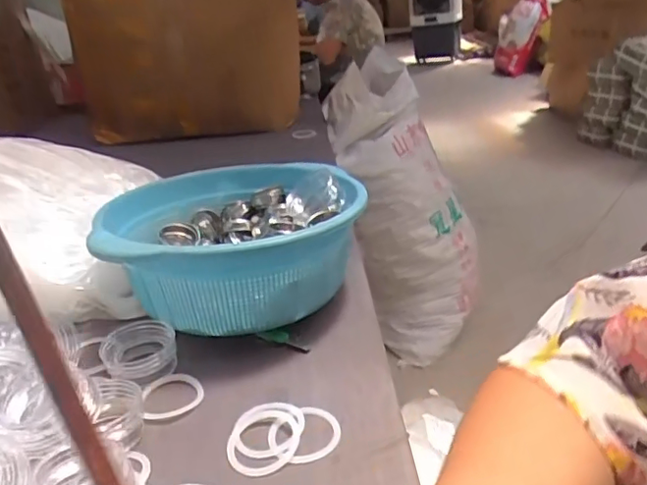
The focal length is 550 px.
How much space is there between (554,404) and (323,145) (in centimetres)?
122.5

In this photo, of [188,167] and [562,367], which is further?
[188,167]

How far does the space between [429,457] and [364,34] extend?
211.0 cm

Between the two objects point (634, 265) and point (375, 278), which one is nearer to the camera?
point (634, 265)

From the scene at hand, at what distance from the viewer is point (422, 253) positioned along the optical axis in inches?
60.23

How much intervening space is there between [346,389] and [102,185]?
1.362 feet

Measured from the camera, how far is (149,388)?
50.8cm

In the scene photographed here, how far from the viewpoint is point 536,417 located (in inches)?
9.18

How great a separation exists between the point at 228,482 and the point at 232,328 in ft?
0.52

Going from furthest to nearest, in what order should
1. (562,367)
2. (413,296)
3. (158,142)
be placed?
1. (413,296)
2. (158,142)
3. (562,367)

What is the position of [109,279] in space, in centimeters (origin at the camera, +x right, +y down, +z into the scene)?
(-23.6, 4.0, 60.8)

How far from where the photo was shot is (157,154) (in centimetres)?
140.7

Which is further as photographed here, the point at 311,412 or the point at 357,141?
the point at 357,141

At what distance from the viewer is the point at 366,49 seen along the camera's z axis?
2.63 metres

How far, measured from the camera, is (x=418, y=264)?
153.1 centimetres

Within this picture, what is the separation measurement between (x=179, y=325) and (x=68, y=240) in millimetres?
173

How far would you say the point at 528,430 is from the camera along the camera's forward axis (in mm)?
228

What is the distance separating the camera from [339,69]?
246.4 centimetres

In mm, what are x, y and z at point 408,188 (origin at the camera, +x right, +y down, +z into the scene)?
(227, -146, 1461)

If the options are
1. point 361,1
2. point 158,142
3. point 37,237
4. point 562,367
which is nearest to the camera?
point 562,367

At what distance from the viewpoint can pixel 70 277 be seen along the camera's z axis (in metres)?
0.59

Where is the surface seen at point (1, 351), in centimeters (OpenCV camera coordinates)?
(-26.6, 9.0, 45.6)

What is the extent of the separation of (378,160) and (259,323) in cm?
95.7
